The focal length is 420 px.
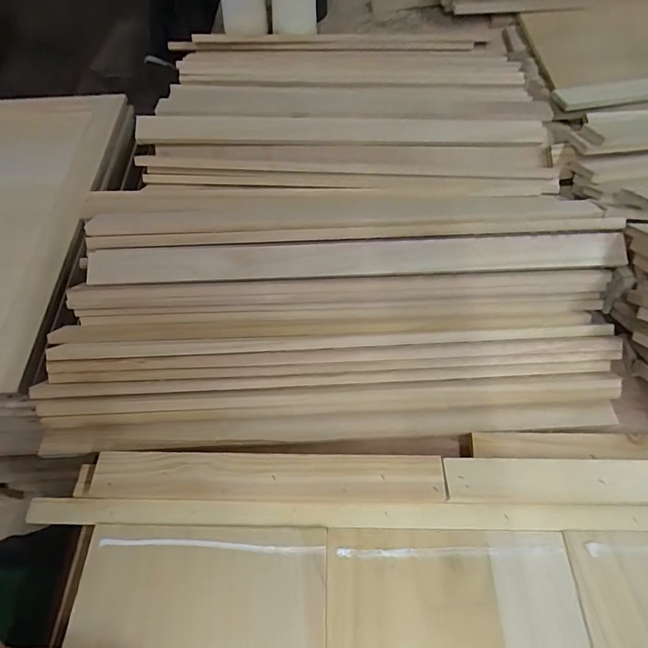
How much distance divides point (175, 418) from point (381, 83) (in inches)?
17.90

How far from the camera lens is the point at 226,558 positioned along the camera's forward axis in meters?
0.26

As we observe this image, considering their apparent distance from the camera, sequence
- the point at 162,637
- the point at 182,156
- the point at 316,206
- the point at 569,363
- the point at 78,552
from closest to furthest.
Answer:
1. the point at 162,637
2. the point at 78,552
3. the point at 569,363
4. the point at 316,206
5. the point at 182,156

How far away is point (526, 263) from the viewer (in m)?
0.32

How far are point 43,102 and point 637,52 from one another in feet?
2.78

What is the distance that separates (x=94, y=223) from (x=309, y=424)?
0.24m

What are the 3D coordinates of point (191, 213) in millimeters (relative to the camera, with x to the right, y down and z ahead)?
(-111, -93, 349)

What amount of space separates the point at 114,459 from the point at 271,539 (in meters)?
0.12

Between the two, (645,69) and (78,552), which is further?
(645,69)

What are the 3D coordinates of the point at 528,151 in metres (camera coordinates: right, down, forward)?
(0.212, -0.178, 0.430)

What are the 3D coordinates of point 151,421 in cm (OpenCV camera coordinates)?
(-12.4, 7.0, 29.9)

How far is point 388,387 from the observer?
300 mm

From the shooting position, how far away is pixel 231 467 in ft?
0.91

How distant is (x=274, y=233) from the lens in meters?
0.33

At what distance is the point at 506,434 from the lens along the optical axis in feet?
0.98

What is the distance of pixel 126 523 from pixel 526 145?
49.2 centimetres

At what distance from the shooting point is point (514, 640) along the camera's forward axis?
240 mm

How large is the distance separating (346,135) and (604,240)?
0.26 m

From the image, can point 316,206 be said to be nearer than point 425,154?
Yes

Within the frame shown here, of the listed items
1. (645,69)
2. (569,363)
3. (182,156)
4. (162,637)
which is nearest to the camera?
(162,637)

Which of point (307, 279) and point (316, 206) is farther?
point (316, 206)

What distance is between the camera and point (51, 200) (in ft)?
1.76

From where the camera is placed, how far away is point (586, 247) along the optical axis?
322 millimetres
